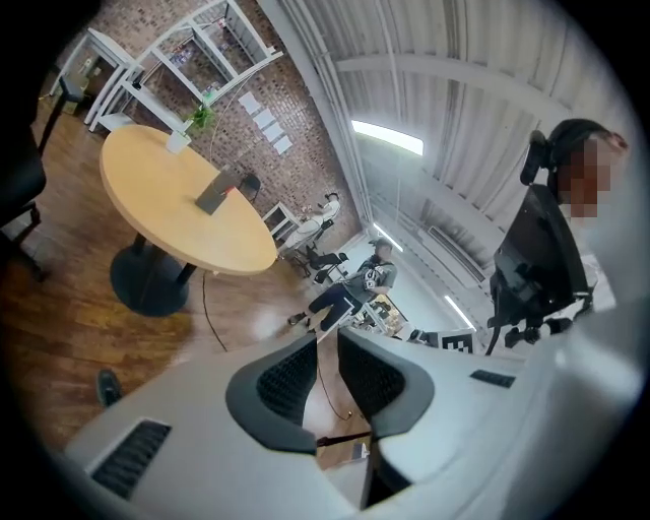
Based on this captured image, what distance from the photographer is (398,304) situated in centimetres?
429.0

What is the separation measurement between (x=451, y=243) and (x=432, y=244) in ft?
1.399

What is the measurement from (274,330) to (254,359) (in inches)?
63.14

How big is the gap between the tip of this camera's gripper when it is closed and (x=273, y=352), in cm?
5.3

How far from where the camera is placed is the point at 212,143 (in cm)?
157.2

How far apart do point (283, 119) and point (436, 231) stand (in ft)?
10.661

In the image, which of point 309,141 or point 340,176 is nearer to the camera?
point 309,141

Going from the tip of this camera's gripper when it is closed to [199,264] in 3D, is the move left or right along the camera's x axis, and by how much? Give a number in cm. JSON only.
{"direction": "left", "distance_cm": 33.9}

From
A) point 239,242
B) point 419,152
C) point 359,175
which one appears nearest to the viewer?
point 239,242

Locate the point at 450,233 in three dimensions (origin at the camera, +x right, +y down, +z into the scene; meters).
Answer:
(2.356, -0.491, 2.428)

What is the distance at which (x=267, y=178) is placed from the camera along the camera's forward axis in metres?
2.498

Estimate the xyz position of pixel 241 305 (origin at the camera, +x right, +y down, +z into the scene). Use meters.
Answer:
(-0.791, 0.432, 1.286)

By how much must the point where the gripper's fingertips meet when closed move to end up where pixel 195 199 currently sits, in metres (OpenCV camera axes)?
(-0.509, -0.281, 0.351)

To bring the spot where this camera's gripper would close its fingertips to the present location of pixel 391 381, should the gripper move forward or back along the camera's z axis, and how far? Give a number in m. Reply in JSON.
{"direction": "back", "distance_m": 0.055}

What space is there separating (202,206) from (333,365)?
2.207 meters

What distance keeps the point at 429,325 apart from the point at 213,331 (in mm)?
4969

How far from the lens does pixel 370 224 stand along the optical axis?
15.792 ft

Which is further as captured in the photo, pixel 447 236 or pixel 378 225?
pixel 378 225

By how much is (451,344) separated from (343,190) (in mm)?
4146

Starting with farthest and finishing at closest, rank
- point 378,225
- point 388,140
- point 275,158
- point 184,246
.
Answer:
point 378,225, point 275,158, point 388,140, point 184,246

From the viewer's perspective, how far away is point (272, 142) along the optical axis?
6.798ft

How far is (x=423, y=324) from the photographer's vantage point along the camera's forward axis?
12.618 feet

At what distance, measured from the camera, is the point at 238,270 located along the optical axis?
44.6 centimetres

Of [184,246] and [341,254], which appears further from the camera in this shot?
[341,254]

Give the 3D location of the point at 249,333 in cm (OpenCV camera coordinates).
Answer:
(-64.8, 63.1, 113.6)

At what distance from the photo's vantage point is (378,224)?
447.9cm

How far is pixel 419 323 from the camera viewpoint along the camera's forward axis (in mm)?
3890
